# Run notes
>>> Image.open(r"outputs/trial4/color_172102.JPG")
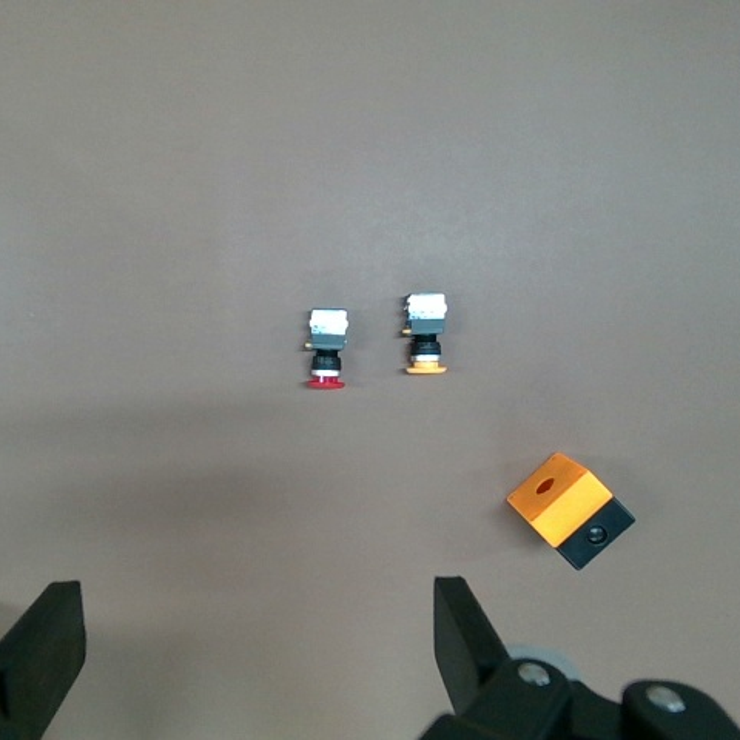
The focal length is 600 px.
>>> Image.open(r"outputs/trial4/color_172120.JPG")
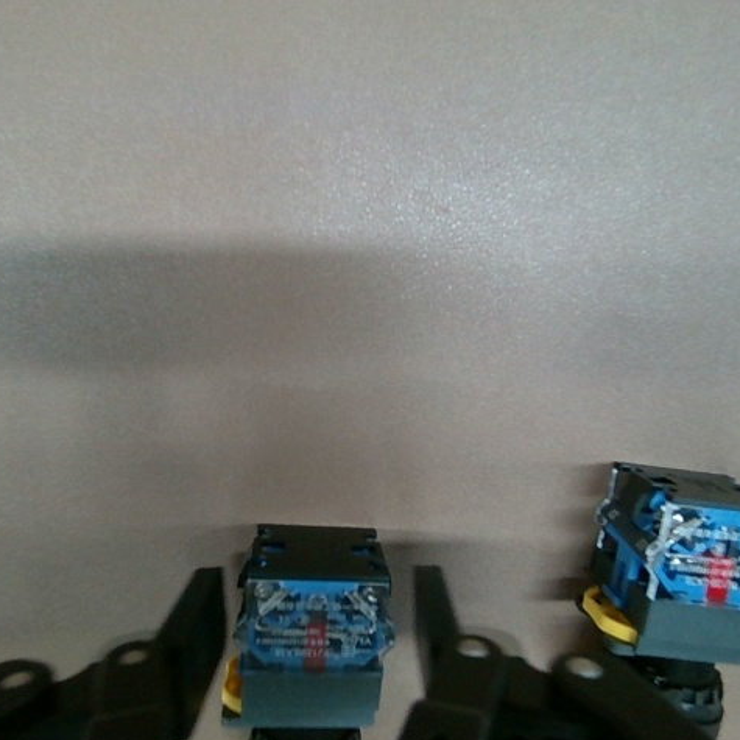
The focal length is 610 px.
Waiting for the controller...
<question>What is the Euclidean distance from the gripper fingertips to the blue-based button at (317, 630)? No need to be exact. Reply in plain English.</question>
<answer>About 3 centimeters from the blue-based button at (317, 630).</answer>
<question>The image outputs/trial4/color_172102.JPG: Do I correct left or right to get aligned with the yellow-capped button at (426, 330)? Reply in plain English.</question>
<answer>Right, judging by the image.</answer>
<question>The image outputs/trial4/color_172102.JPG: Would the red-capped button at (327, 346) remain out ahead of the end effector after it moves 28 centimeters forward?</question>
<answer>Yes.</answer>
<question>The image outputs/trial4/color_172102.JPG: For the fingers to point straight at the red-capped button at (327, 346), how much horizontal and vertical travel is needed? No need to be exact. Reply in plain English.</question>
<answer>It needs 4 centimeters right and 4 centimeters up.</answer>
